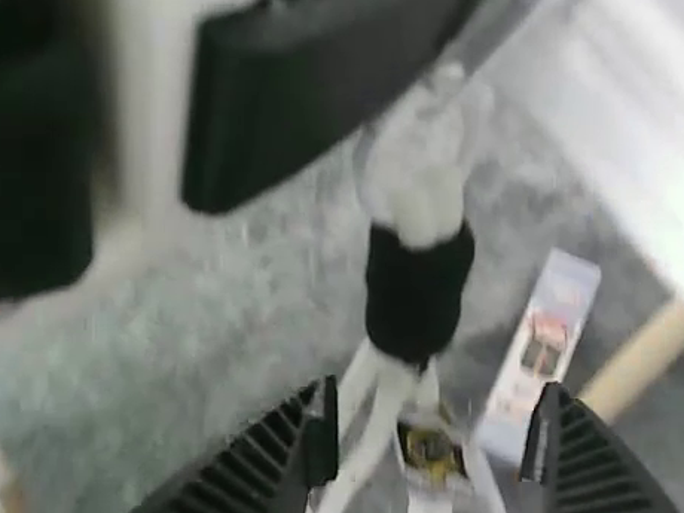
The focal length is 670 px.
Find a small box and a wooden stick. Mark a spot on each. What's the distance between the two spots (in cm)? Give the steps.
Small box: at (539, 336), depth ≈ 18.4 cm
Wooden stick: at (644, 357), depth ≈ 19.0 cm
Offset in the image plane ≈ 3.2 cm
Depth offset = 19.0 - 18.4 = 0.6 cm
Total distance = √(offset in the image plane² + depth offset²) = √(3.2² + 0.6²) = 3.3 cm
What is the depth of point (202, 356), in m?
0.20
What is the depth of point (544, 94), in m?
0.12
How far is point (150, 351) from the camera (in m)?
0.20
